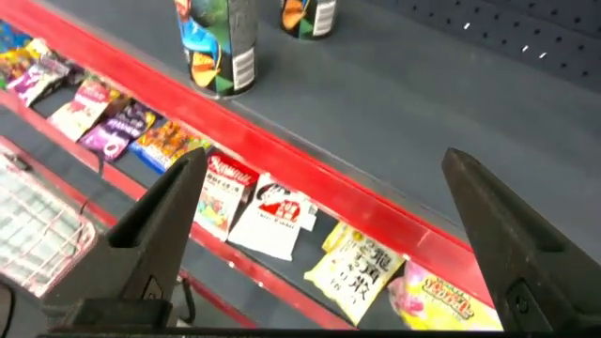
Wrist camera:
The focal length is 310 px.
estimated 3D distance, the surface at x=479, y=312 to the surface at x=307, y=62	18 in.
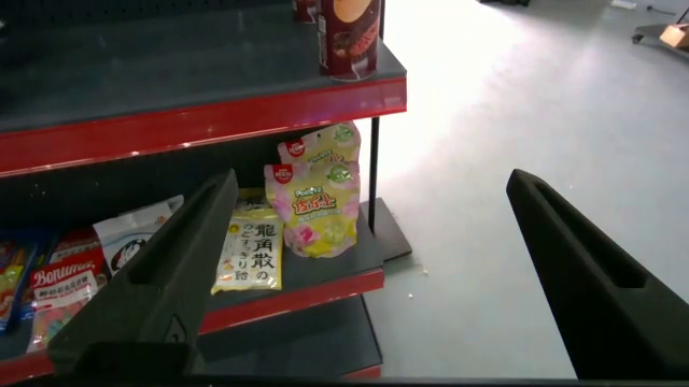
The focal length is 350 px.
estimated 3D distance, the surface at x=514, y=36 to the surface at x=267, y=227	109 in.
